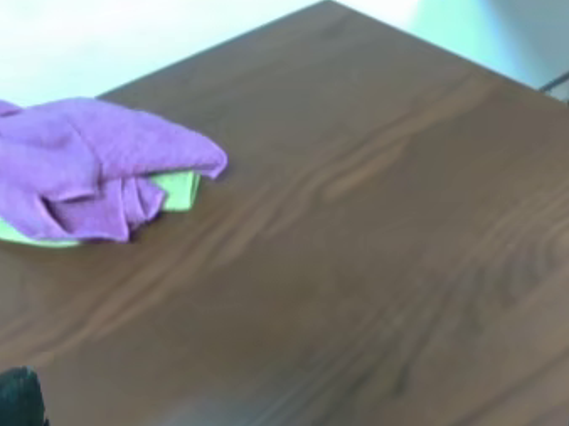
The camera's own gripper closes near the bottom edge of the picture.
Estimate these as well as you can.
| the purple textured cloth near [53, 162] along-axis offset from fingertips (cm) | 34.5 |
| the purple textured cloth lateral side vs the fingertips | left |
